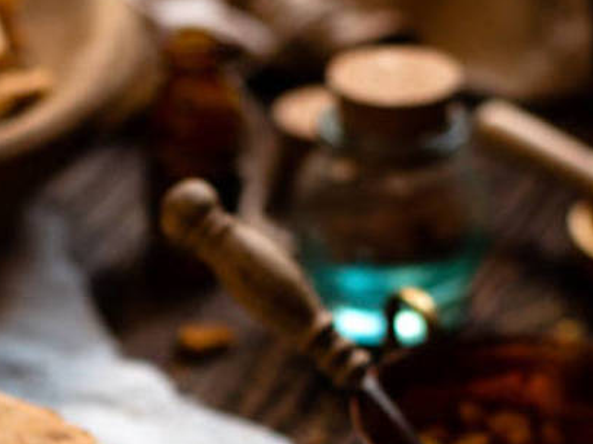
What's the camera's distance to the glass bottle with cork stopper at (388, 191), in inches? 30.6 in
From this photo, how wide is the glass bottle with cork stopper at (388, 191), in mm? 54 mm
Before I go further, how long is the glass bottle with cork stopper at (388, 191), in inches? 3.3 in
